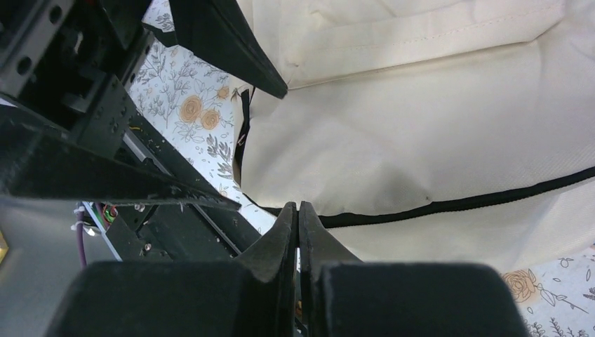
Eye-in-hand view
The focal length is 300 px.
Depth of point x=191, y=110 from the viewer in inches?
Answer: approximately 16.1 inches
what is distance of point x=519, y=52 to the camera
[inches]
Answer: approximately 8.9 inches
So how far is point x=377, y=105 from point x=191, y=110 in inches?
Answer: approximately 10.2 inches
